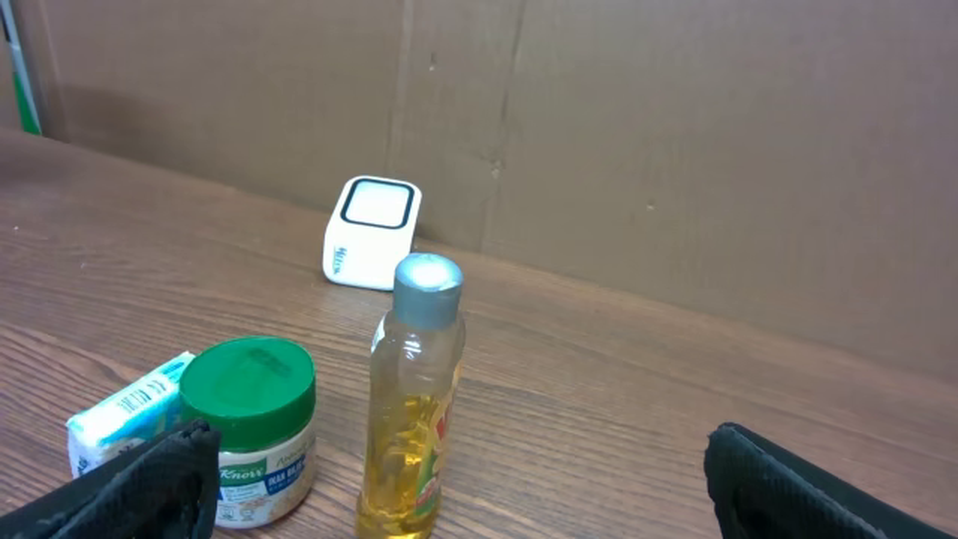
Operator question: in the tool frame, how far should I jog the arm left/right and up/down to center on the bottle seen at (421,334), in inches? Move the gripper 1.0 in left and 1.8 in down.
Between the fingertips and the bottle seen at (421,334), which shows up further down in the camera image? In the camera image, the fingertips appear further down.
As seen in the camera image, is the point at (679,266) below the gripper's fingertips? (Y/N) N.
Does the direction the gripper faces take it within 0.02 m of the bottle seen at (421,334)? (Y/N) N
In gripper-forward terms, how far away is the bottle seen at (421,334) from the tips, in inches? Around 4.4 in forward.
